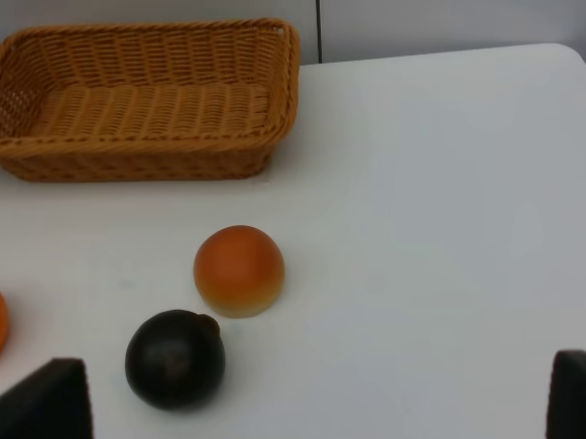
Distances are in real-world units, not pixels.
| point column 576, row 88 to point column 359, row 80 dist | 0.22 m |
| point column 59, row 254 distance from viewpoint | 0.50 m |
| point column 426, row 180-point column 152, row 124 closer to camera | Point column 426, row 180 |
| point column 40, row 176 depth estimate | 0.55 m |
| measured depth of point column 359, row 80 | 0.65 m |
